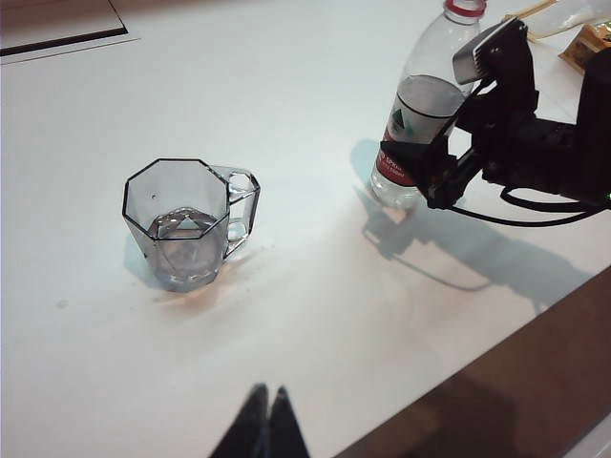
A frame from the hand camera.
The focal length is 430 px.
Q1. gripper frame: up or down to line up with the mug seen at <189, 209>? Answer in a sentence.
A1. In the gripper's own frame, pointing straight at the mug seen at <189, 209> requires the gripper to move down.

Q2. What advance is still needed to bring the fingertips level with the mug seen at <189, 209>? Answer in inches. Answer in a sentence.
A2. Along where the gripper points, the separation between its tips and the mug seen at <189, 209> is 11.8 in.

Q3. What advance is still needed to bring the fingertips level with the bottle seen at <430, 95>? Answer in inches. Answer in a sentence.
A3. Along where the gripper points, the separation between its tips and the bottle seen at <430, 95> is 12.8 in.

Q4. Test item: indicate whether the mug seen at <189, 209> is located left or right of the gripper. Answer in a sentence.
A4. To center on the mug seen at <189, 209>, the arm must translate left.

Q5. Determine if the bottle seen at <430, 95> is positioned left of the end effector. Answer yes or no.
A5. no

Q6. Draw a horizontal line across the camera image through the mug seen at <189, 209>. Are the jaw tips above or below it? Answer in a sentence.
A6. The jaw tips appear below the mug seen at <189, 209> in the camera image.

